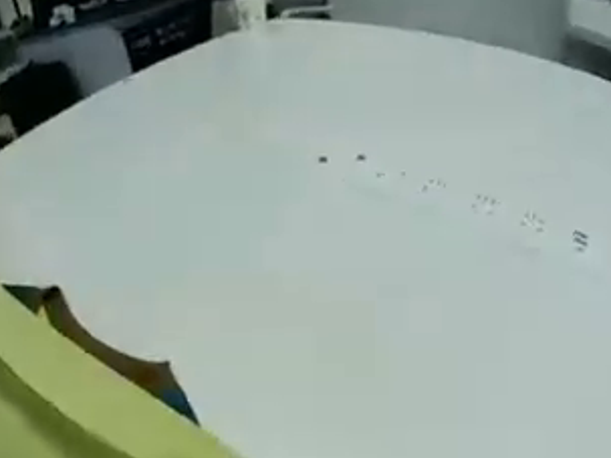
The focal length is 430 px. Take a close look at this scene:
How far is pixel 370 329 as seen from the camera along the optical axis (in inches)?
9.10

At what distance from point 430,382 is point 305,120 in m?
0.326

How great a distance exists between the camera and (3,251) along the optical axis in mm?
314

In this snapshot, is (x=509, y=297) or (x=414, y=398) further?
(x=509, y=297)

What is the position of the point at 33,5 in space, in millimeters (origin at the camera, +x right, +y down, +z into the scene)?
(-1624, -1518, 2034)

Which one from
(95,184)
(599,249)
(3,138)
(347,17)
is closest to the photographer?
(599,249)

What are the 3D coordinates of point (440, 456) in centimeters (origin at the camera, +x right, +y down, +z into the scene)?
(6.6, 10.1, 17.0)

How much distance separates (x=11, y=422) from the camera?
0.174 metres

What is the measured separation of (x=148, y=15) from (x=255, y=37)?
143.3 cm

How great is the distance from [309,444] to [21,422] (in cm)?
15.6

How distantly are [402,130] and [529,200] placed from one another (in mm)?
152

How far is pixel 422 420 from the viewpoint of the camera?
7.29 inches

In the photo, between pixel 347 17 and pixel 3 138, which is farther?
pixel 3 138

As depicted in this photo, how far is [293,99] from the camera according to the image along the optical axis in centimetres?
50.5

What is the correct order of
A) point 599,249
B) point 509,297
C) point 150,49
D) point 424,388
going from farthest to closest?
point 150,49, point 599,249, point 509,297, point 424,388

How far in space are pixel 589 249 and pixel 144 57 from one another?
7.033 ft

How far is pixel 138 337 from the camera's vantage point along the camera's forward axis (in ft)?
0.763

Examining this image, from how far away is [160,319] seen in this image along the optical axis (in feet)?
0.797

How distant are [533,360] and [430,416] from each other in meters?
0.073

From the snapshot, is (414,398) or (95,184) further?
(95,184)

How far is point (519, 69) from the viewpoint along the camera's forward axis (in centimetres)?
62.2

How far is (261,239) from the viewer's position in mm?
298

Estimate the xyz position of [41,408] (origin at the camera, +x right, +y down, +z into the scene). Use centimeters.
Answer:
(-14.0, 9.3, 18.1)
